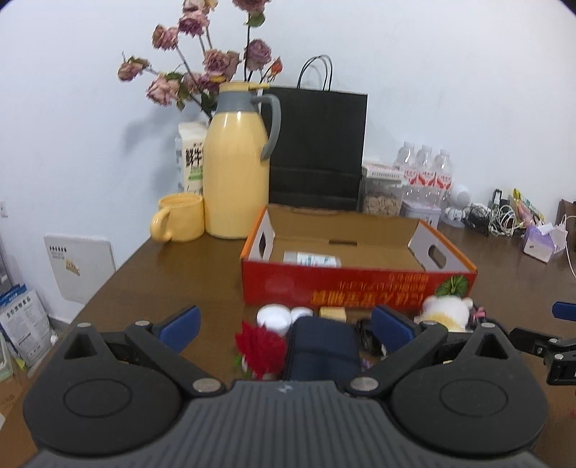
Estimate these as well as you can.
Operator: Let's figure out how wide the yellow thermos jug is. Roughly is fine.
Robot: About 0.13 metres
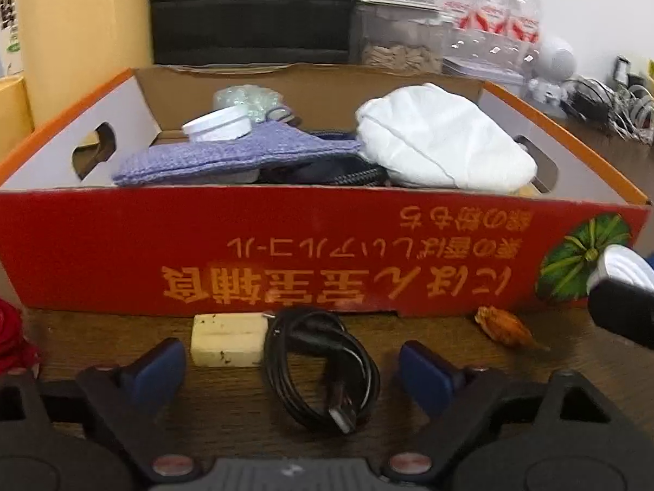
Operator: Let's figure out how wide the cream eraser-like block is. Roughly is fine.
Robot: About 0.03 metres
